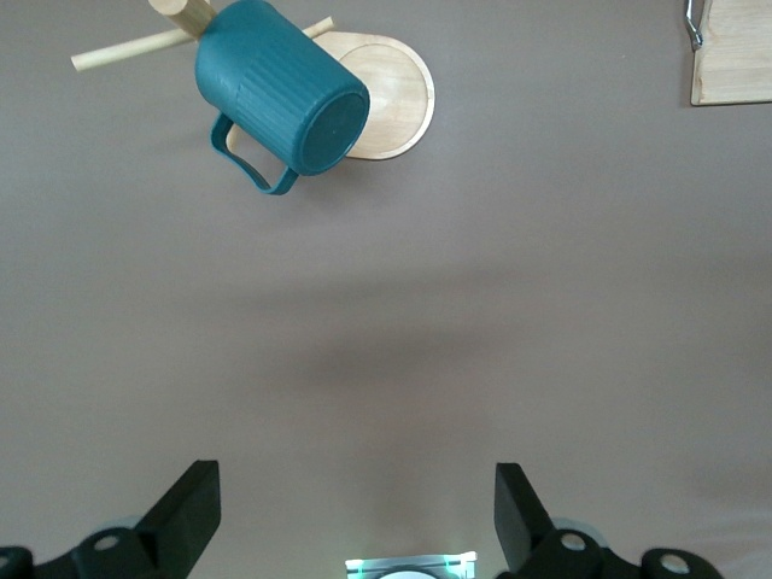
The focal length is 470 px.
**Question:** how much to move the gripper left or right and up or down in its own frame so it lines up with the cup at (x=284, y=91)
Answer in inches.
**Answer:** Go 2.3 in left and 7.2 in up.

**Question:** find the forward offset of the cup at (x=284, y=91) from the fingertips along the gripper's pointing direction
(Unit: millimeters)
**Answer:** 157 mm.

